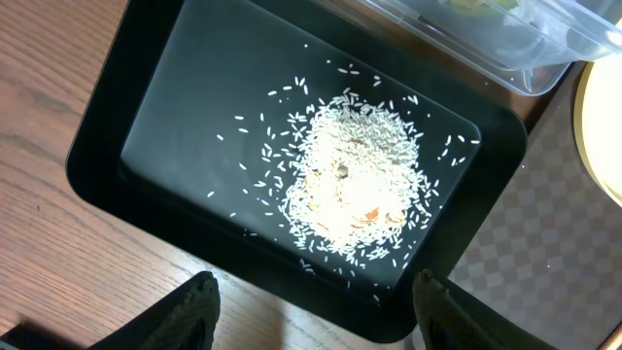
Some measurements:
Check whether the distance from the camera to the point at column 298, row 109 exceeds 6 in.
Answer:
Yes
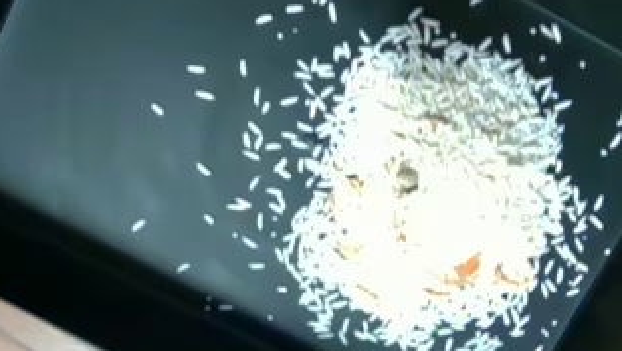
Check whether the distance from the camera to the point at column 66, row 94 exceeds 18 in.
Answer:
No
